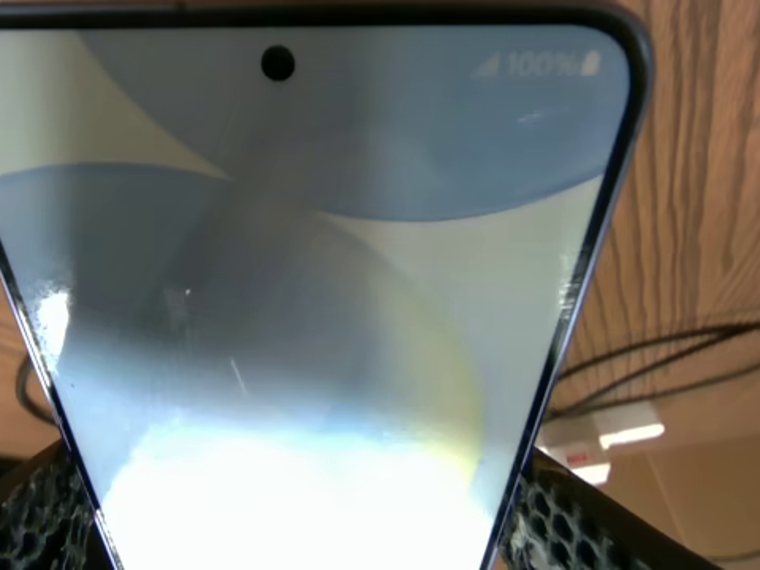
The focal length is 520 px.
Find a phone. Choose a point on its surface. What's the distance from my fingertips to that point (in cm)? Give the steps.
Where the fingertips would meet: pixel (301, 467), depth ≈ 9.5 cm
Phone: pixel (293, 190), depth ≈ 6.0 cm
Forward = object depth - fingertip depth = 6.0 - 9.5 = -3.5 cm
Right of the fingertips ≈ -0.1 cm
Down from the fingertips ≈ -4.5 cm
Straight-line distance = √(forward² + right² + down²) = √((-3.5)² + (-0.1)² + (-4.5)²) = 5.7 cm
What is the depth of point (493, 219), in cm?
6.1
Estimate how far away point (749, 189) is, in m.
0.190
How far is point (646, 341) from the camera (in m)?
0.328
